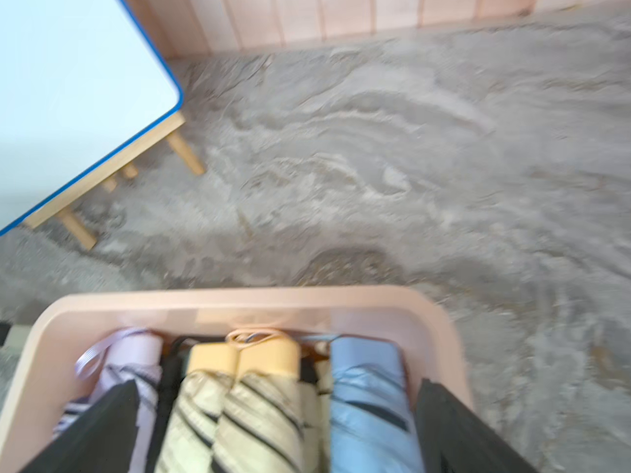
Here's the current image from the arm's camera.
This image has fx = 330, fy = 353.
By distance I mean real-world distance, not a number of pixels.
Input: Tell me the distance between pixel <292, 395> and pixel <377, 268>. Roughly is fine.
Output: They're about 16 centimeters apart.
Input: Depth reading at pixel <377, 268>? Roughly is fine.
Output: About 35 centimeters.
Input: I want to know how far pixel <129, 89> is from pixel <191, 380>. Roughly is fine.
Output: Somewhere around 30 centimeters.
Input: In this picture, how far from the camera is pixel <181, 220>? Roughly is fine.
Output: Pixel <181, 220> sits about 42 centimeters away.
Input: In this image, which is closer: pixel <129, 89> or pixel <292, 395>?
Output: Pixel <292, 395> is nearer the lens.
